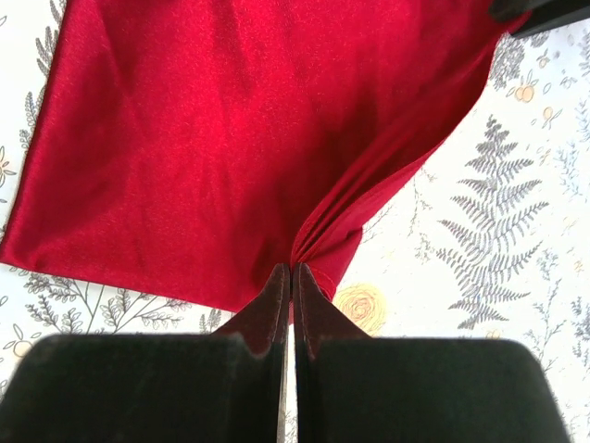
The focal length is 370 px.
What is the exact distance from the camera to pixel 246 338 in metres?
0.07

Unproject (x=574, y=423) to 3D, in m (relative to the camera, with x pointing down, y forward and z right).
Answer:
(0.183, 0.325, 0.254)

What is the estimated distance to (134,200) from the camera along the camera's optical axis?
188mm

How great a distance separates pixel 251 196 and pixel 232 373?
0.17 m

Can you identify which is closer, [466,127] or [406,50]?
[406,50]

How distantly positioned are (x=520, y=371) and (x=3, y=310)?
0.23 metres

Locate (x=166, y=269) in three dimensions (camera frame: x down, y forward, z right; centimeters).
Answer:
(2.6, 19.9, -7.1)

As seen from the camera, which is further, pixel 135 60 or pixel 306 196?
pixel 306 196

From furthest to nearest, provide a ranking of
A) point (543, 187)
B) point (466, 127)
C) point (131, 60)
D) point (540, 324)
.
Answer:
1. point (540, 324)
2. point (543, 187)
3. point (466, 127)
4. point (131, 60)

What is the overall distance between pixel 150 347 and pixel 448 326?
0.28 m

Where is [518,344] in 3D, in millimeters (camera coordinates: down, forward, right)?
(12, 35, 22)

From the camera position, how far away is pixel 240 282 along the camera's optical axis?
20.8cm

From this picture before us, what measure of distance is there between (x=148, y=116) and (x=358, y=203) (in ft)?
0.40

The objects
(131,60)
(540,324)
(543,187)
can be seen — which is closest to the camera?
(131,60)

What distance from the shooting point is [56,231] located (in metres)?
0.18

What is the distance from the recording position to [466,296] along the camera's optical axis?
0.27 meters

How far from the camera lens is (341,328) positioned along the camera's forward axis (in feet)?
0.27

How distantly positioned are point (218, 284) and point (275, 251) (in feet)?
0.12

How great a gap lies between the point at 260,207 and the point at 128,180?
7.0cm

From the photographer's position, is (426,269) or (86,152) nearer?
(86,152)

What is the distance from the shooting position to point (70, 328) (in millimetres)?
195

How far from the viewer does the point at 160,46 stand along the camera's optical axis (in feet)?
0.59

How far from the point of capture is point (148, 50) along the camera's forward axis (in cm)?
17.9
